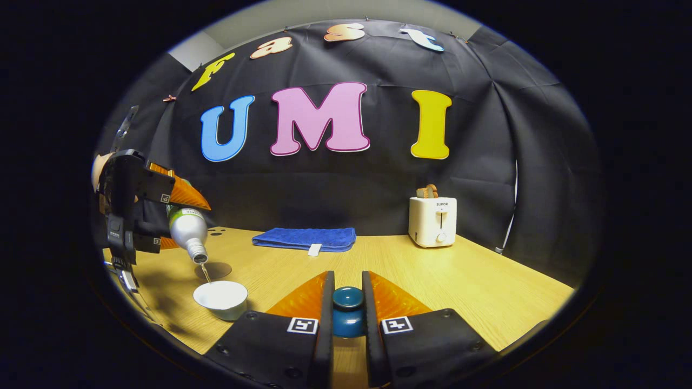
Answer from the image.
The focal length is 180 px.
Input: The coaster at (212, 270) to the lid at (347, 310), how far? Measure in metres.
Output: 0.415 m
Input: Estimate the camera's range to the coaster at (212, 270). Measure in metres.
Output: 0.300 m
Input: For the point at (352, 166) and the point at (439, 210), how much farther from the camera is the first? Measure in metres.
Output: 0.177 m
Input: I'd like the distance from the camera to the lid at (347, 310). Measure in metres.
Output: 0.091 m
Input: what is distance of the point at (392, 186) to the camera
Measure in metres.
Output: 0.644 m
